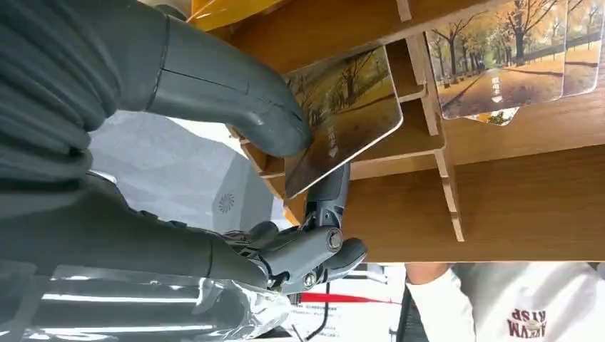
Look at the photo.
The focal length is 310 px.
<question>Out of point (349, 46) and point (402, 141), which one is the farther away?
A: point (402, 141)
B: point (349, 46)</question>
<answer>A: point (402, 141)</answer>
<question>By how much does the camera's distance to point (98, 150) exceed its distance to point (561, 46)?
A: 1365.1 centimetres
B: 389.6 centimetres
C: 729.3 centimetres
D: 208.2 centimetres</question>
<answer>D: 208.2 centimetres</answer>
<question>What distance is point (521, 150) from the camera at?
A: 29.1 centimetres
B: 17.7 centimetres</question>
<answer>B: 17.7 centimetres</answer>
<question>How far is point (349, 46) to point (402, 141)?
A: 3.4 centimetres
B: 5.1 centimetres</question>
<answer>B: 5.1 centimetres</answer>
